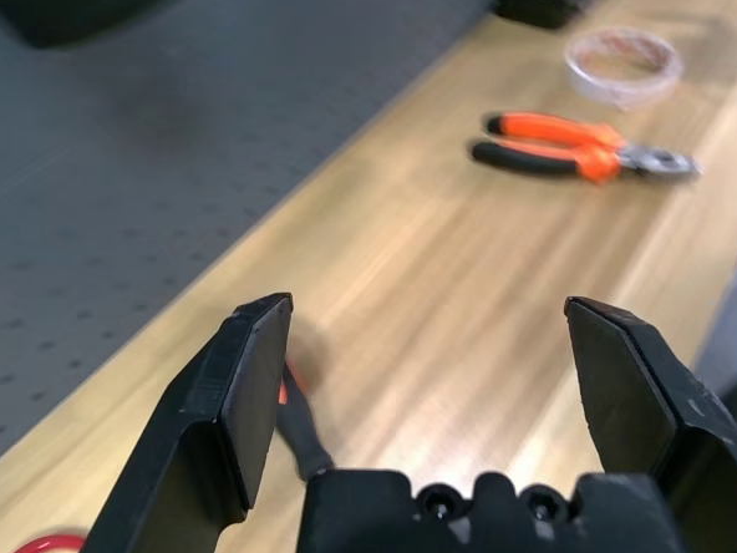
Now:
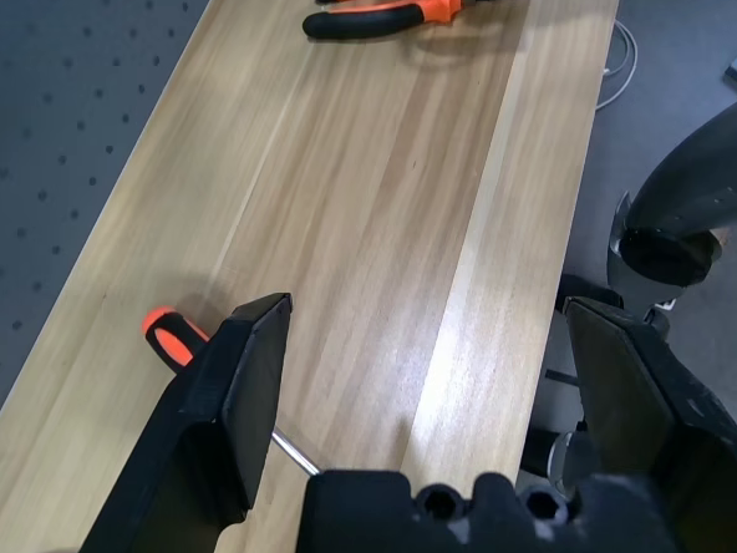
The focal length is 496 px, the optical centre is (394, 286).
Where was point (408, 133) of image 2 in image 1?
[537, 263]
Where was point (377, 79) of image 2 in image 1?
[521, 209]
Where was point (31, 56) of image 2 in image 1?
[256, 105]
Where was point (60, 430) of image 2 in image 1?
[132, 414]
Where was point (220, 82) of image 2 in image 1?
[382, 169]
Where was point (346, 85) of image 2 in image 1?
[492, 205]
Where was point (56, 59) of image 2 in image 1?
[271, 111]
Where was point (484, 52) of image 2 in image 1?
[625, 217]
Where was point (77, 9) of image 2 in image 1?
[302, 82]
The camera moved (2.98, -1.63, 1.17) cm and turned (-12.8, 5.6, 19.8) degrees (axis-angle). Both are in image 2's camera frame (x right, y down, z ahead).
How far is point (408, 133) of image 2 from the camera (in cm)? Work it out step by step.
Match in image 1: (537, 263)
Lens distortion: small
With the camera's turn undone = (537, 263) rotated by (12.8, -5.6, -19.8) degrees = (456, 112)
Disparity in x = 456 - 408 = 48 px
Pixels from centre = 456 - 394 = 62 px
Depth = (focal length * move right - pixels from centre * move ahead) / disparity = (496 * 2.98 - 62 * 1.17) / 48 = (1478.08 - 72.54) / 48 = 1405.54 / 48 = 29.3 cm
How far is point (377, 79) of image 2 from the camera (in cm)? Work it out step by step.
Match in image 1: (521, 209)
Lens distortion: small
With the camera's turn undone = (521, 209) rotated by (12.8, -5.6, -19.8) degrees = (424, 61)
Disparity in x = 424 - 377 = 47 px
Pixels from centre = 424 - 394 = 30 px
Depth = (focal length * move right - pixels from centre * move ahead) / disparity = (496 * 2.98 - 30 * 1.17) / 47 = (1478.08 - 35.1) / 47 = 1442.98 / 47 = 30.7 cm
